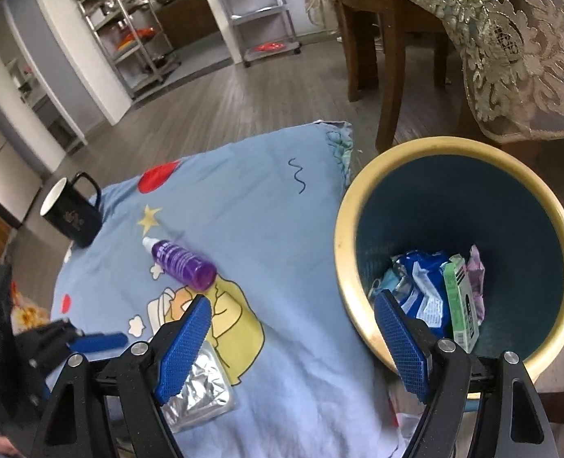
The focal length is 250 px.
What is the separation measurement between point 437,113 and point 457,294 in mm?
656

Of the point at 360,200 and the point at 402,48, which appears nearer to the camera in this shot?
the point at 360,200

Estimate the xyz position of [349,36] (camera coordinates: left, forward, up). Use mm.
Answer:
(-192, 567, 582)

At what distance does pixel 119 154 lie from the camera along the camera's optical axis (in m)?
1.13

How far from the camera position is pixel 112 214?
372 mm

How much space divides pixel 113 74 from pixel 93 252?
2150 millimetres

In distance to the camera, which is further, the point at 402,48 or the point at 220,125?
the point at 220,125

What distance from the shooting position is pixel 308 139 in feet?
1.04

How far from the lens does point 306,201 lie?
0.858 feet

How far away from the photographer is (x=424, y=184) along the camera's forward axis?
0.826 ft

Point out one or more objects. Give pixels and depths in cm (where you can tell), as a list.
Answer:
- black mug (71, 214)
- bin (346, 214): 20.6 cm

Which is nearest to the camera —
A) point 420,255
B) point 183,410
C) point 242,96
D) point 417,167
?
point 183,410

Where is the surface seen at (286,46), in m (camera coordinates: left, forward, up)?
(-0.011, 1.171, 1.060)

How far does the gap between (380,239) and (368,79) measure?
2.343 ft

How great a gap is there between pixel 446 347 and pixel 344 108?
2.706 feet

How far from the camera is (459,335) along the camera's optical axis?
0.23 metres

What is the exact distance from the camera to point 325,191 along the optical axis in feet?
0.86

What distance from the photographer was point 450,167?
23.1 cm
